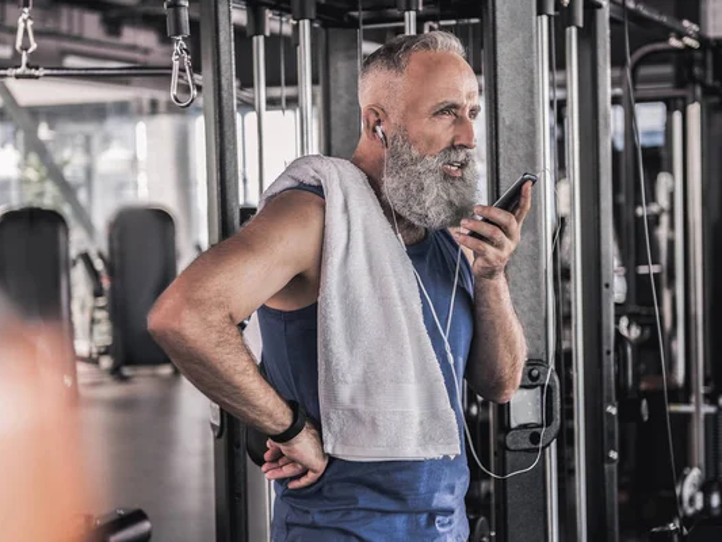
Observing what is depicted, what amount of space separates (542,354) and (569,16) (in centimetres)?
99

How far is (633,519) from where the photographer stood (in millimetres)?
4924

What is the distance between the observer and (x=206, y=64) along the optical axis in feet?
7.47

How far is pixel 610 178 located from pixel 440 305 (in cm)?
137

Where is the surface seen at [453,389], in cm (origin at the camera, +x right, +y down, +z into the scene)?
(15, 20, 177)

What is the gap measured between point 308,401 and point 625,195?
391cm

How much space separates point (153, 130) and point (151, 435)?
183 inches

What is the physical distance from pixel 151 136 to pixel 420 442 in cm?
980

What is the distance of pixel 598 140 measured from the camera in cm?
293

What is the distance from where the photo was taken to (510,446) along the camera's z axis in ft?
7.08

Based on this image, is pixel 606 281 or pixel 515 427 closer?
pixel 515 427

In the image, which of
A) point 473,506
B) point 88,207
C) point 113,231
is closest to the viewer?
point 473,506

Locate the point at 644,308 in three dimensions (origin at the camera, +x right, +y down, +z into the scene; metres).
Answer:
(1.54, 0.20, 5.81)

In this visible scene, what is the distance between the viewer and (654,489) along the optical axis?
18.0 feet

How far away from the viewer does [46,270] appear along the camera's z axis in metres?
4.26

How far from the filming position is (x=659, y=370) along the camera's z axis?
618cm

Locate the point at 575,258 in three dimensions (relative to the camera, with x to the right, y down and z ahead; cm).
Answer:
(59, -4, 292)

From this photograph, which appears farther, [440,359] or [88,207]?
[88,207]

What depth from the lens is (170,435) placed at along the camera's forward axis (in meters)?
7.29

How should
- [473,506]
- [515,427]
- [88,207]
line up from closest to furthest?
[515,427] → [473,506] → [88,207]

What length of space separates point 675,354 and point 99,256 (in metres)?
5.23

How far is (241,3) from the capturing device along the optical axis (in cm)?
257

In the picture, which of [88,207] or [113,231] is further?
[88,207]
